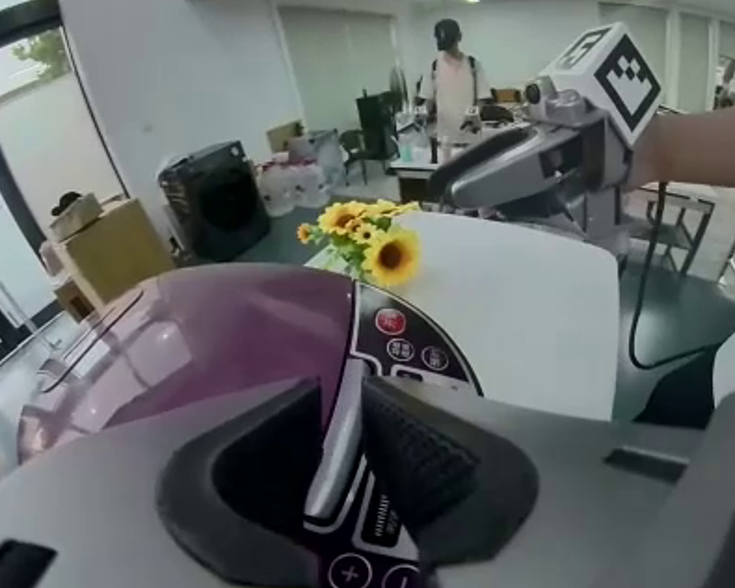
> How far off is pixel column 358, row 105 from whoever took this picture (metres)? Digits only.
3.75
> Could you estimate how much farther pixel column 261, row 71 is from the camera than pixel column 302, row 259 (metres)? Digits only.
0.39
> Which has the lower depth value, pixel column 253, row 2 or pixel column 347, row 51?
pixel column 253, row 2
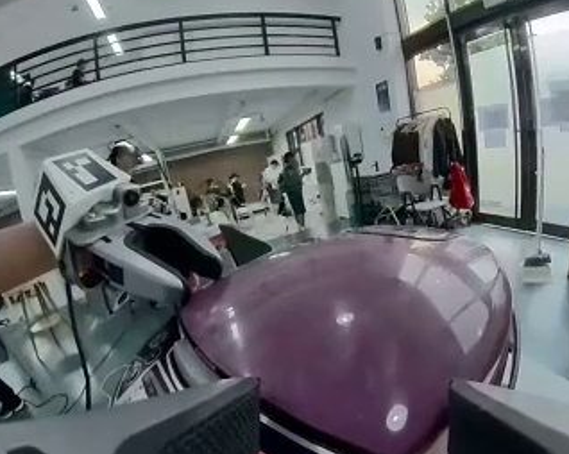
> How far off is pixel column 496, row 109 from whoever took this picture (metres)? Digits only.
2.36
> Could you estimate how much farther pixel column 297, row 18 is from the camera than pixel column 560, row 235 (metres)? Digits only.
2.20
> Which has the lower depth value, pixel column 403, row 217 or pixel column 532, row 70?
pixel column 532, row 70
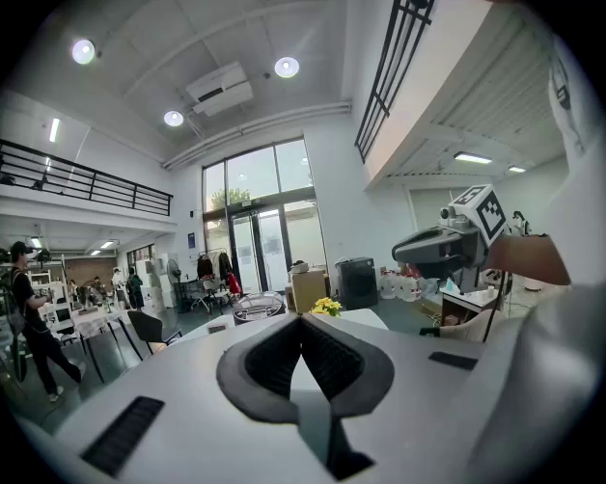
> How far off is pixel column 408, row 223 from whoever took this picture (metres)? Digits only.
3.24
